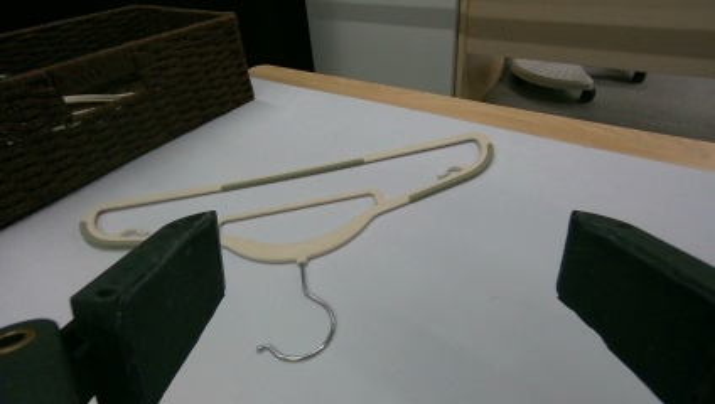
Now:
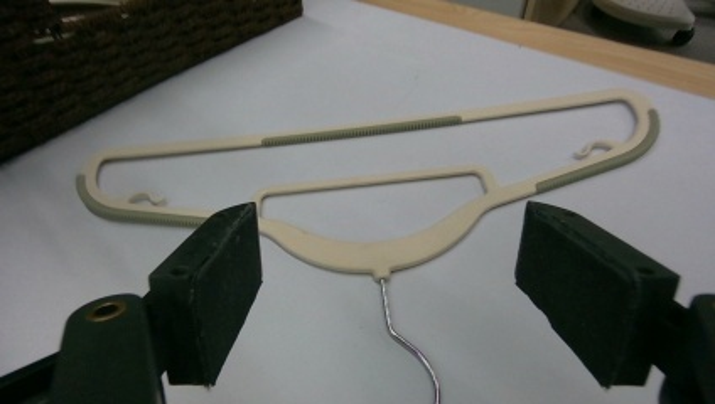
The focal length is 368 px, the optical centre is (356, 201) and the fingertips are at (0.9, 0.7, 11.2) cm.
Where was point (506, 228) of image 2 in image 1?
[388, 225]
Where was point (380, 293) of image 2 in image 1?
[300, 272]
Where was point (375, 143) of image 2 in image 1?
[302, 182]
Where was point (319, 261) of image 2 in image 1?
[258, 257]
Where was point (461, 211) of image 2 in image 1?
[358, 217]
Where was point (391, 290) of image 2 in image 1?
[308, 270]
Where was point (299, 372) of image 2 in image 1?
[244, 326]
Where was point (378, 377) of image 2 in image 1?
[297, 321]
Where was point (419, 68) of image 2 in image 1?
[338, 129]
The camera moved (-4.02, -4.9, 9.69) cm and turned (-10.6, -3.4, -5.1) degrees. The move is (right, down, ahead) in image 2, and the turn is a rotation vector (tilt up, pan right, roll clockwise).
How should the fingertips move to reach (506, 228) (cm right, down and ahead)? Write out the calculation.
In image 1: (388, 225)
Lens distortion: small
Without the rotation = (388, 225) rotated by (10.6, 3.4, 5.1) degrees = (411, 160)
Disparity in x = 411 - 506 = -95 px
Pixels from centre = 411 - 356 = 55 px
Depth = (focal length * move right - pixels from centre * move ahead) / disparity = (368 * (-4.02) - 55 * 9.69) / (-95) = (-1479.36 - 532.95) / (-95) = -2012.31 / (-95) = 21.2 cm
Right of the camera = (x - centre x) * depth / focal length = (506 - 356) * 21.2 / 368 = 8.6 cm
Down from the camera = (y - centre y) * depth / focal length = (228 - 201) * 21.2 / 368 = 1.6 cm
Offset = (right, down, depth) - fingertips = (8.6, 1.6, 21.2) - (0.9, 0.7, 11.2) = (7.7, 0.9, 10.0) cm
Would the fingertips close on that exact spot? no
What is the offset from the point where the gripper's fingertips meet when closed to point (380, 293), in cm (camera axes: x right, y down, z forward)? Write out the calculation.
In image 1: (300, 272)
Lens distortion: small
Without the rotation = (300, 272) rotated by (10.6, 3.4, 5.1) degrees = (320, 199)
Disparity in y = 199 - 293 = -94 px
Pixels from centre = 199 - 201 = -2 px
Depth = (focal length * move down - pixels from centre * move ahead) / disparity = (368 * (-4.9) - (-2) * 9.69) / (-94) = (-1803.2 - (-19.38)) / (-94) = -1783.82 / (-94) = 19.0 cm
Right of the camera = (x - centre x) * depth / focal length = (380 - 356) * 19.0 / 368 = 1.2 cm
Down from the camera = (y - centre y) * depth / focal length = (293 - 201) * 19.0 / 368 = 4.8 cm
Offset = (right, down, depth) - fingertips = (1.2, 4.8, 19.0) - (0.9, 0.7, 11.2) = (0.3, 4.1, 7.8) cm
Would the fingertips close on that exact spot? no
